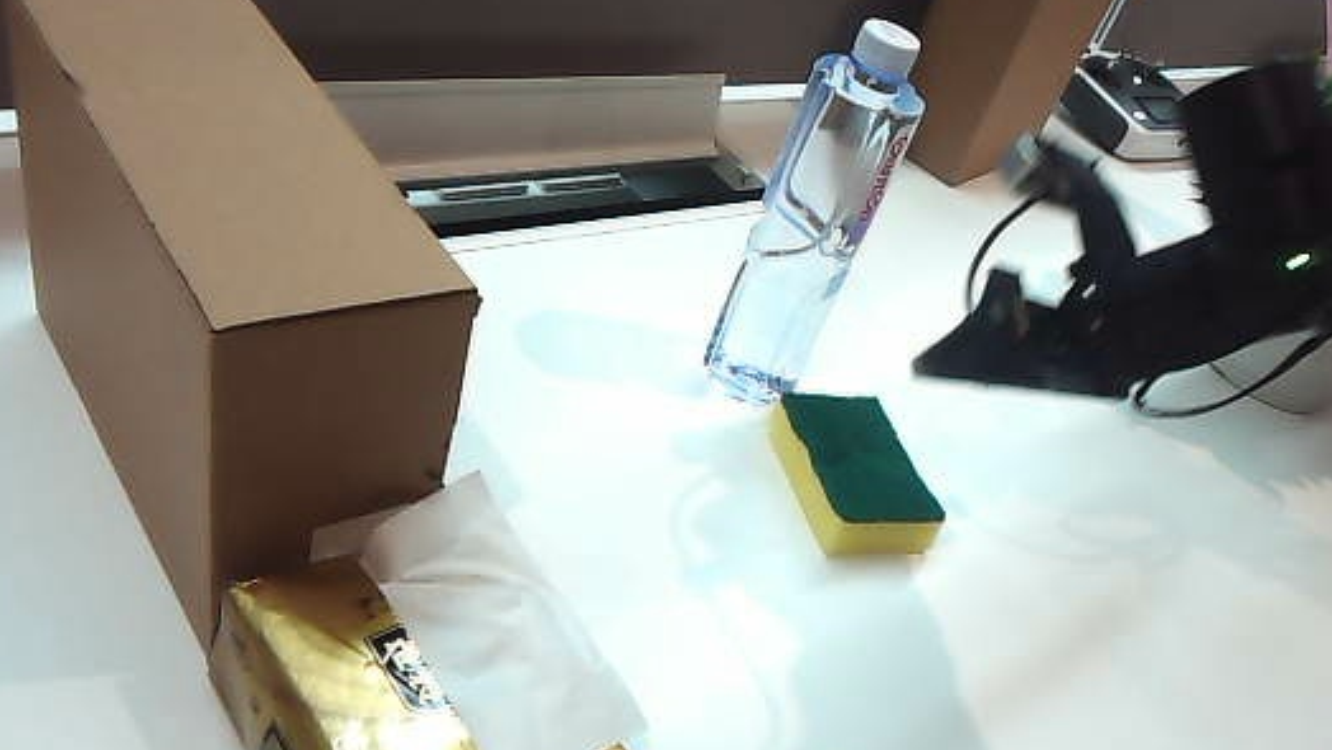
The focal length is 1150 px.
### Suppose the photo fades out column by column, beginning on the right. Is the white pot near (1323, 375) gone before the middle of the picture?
Yes

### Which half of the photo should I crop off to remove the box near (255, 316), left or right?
Left

